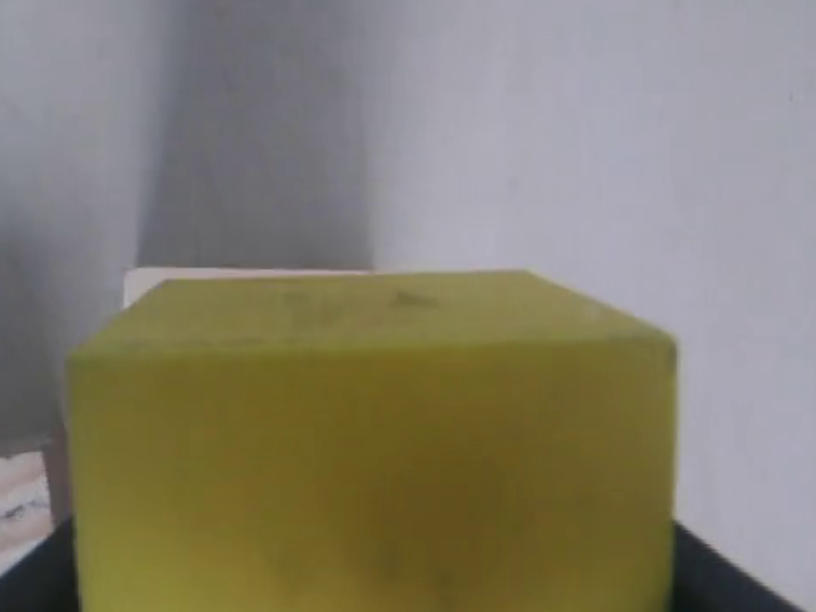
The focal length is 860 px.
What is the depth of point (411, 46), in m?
0.29
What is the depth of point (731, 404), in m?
0.31
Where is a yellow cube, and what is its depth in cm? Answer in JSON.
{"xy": [374, 499], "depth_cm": 7.9}
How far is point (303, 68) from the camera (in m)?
0.28
